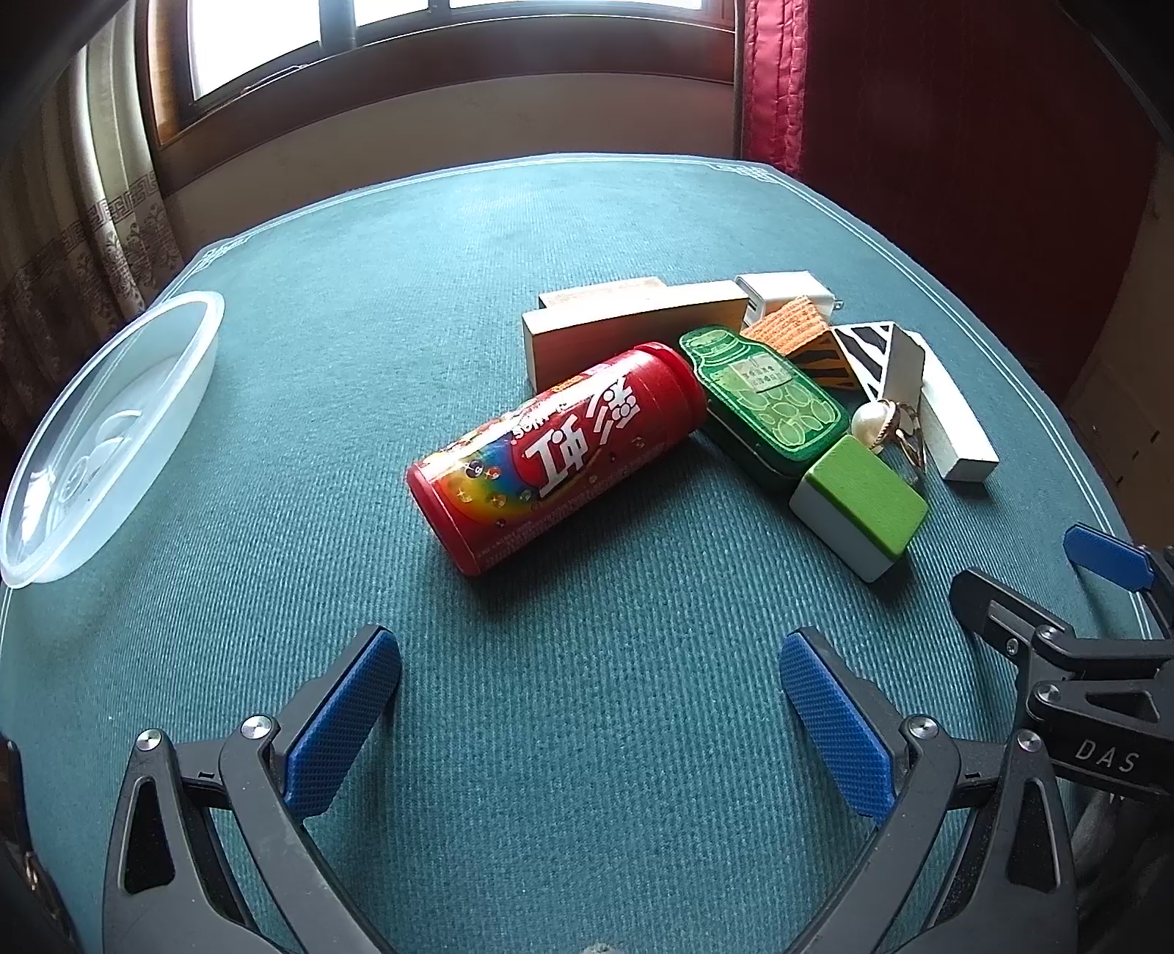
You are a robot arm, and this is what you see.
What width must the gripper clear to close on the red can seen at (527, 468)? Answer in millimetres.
My estimate is 32 millimetres.
